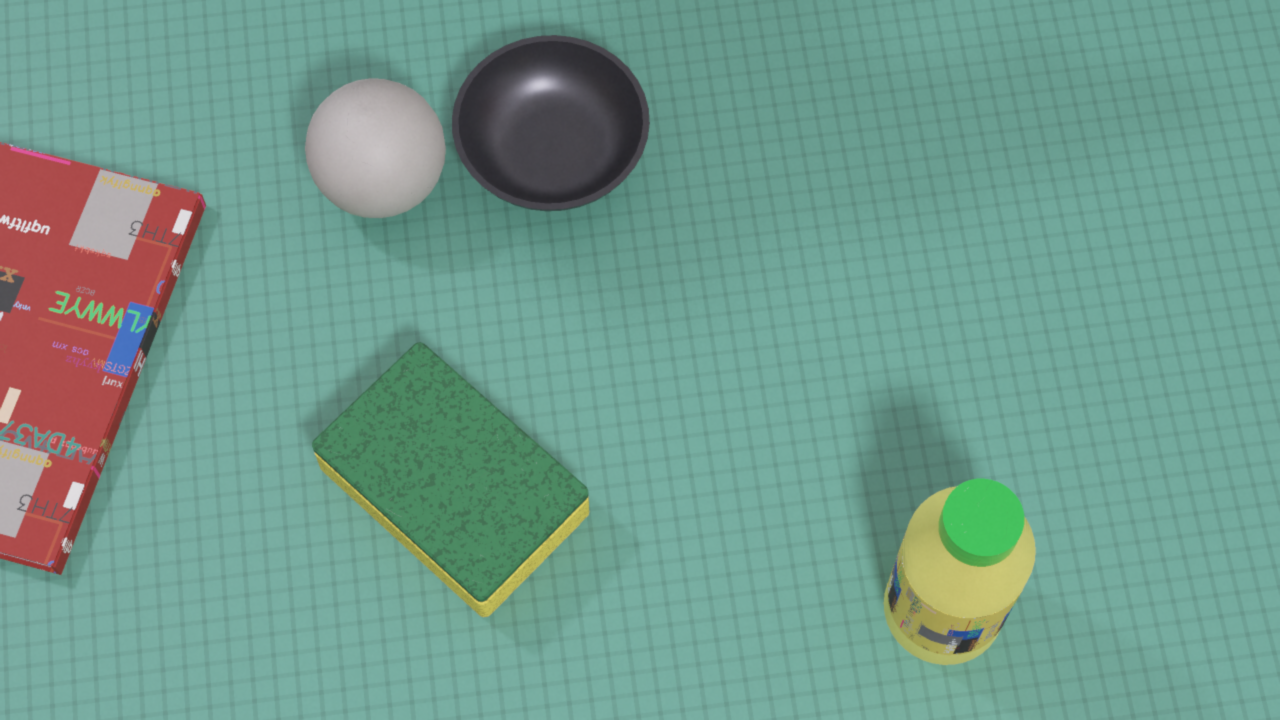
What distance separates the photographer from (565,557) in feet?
3.08

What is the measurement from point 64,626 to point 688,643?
0.26m

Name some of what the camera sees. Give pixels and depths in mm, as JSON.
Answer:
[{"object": "sponge", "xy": [452, 478], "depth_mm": 922}, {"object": "ball", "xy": [375, 148], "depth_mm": 949}]

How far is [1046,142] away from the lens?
1.01 metres

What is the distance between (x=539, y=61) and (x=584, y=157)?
0.05 metres

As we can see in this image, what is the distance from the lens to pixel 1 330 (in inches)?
37.98

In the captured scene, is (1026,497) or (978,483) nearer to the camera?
(978,483)

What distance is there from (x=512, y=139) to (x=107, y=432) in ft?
0.72

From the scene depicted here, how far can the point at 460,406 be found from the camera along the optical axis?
934 millimetres

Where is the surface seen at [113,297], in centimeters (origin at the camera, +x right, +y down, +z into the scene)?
(-22.7, -2.7, 97.1)

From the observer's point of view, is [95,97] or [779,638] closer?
[779,638]

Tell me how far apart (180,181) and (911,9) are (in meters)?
0.34

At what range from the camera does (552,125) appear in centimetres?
101.3

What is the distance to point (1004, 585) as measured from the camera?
0.84 m

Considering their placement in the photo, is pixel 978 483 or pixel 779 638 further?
pixel 779 638

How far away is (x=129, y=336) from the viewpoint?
3.162ft

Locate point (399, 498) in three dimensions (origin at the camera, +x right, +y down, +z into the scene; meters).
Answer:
(-0.098, 0.056, 0.919)

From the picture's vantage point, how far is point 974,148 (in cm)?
101.4
